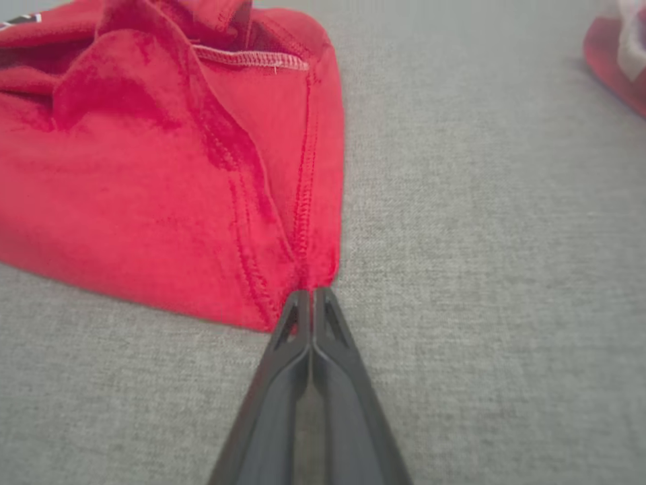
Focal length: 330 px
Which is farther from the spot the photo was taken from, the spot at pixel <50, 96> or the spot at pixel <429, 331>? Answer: The spot at pixel <50, 96> lies farther out.
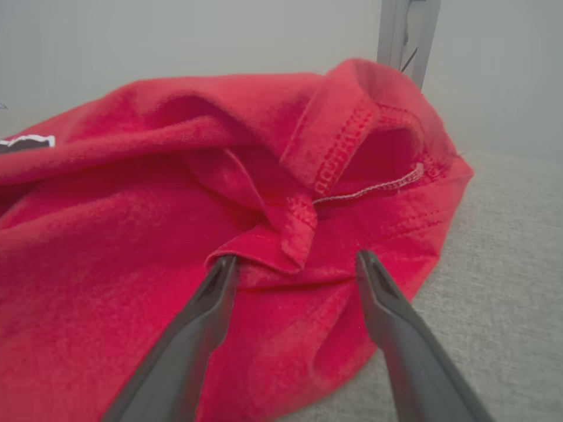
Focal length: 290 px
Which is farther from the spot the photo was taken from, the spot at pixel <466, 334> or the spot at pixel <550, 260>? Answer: The spot at pixel <550, 260> lies farther out.
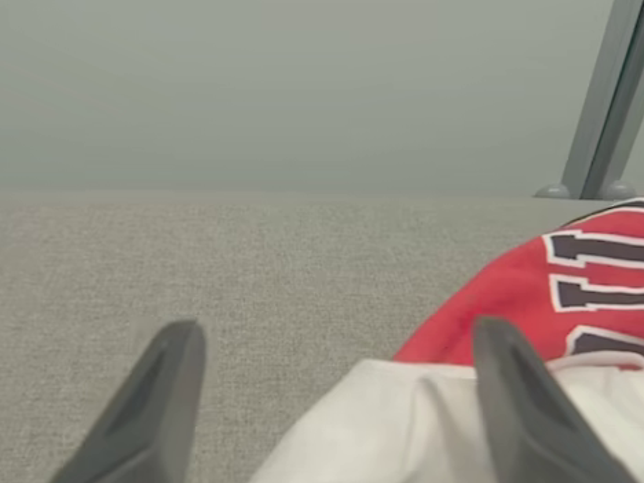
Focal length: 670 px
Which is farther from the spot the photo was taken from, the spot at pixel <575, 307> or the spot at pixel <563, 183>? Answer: The spot at pixel <563, 183> lies farther out.
